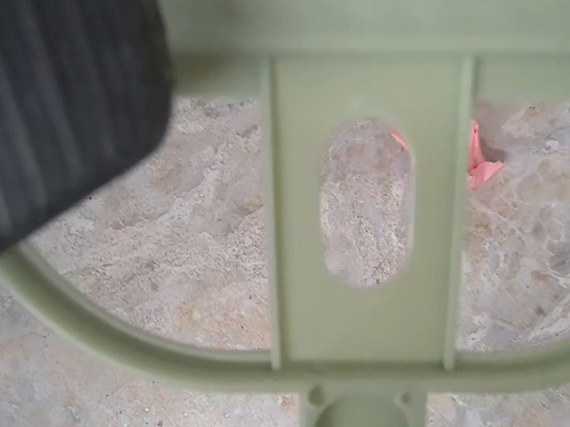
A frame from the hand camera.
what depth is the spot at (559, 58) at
6.4 centimetres

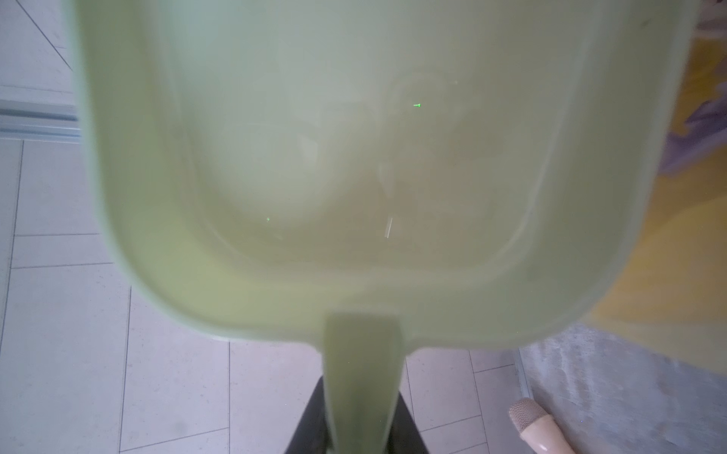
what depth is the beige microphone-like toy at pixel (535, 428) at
32.6 centimetres

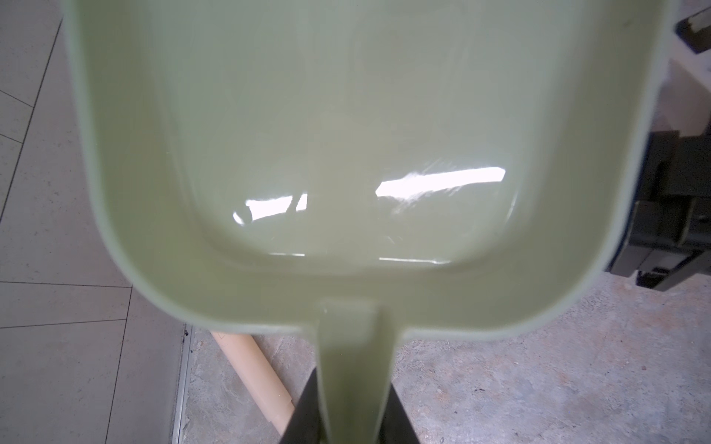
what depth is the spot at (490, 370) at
25.6 centimetres

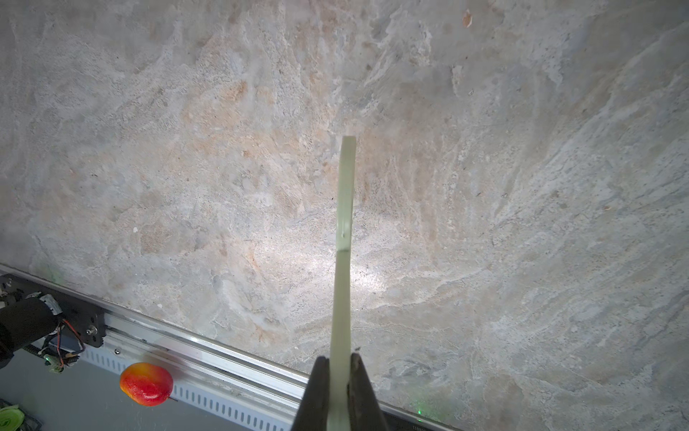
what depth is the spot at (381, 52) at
22.6 centimetres

